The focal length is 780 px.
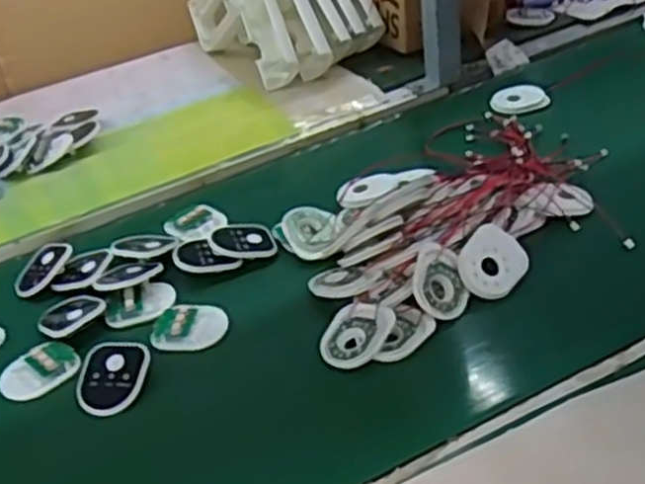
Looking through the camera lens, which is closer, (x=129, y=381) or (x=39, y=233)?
(x=129, y=381)

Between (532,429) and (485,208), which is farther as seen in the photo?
(485,208)

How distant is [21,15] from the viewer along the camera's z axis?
110.7 cm

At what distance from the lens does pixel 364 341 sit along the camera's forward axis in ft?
1.85

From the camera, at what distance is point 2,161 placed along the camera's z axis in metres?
0.83

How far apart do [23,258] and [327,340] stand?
32.6 centimetres

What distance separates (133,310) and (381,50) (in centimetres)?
50.6

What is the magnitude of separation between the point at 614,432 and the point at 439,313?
0.15 meters

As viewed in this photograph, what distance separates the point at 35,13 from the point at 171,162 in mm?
464

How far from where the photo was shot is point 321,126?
2.766 feet

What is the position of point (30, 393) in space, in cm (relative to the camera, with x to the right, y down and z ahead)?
(-21.7, 11.3, 57.7)

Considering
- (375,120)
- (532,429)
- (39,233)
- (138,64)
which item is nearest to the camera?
(532,429)

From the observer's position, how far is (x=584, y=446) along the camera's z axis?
47.0cm

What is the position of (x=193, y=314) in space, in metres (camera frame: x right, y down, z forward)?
(-0.103, 0.058, 0.619)

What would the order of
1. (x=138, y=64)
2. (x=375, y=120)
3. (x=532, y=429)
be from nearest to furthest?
1. (x=532, y=429)
2. (x=375, y=120)
3. (x=138, y=64)

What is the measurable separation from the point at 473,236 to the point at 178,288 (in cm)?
24.7

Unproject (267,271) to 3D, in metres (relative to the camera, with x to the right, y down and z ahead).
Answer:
(-0.047, 0.025, 0.662)

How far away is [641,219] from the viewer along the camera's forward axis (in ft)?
2.14

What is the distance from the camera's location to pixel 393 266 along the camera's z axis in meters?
0.62

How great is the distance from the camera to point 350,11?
3.064 ft

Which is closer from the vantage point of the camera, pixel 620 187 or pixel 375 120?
pixel 620 187

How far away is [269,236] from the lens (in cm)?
69.5

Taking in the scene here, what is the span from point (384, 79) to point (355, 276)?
0.35m
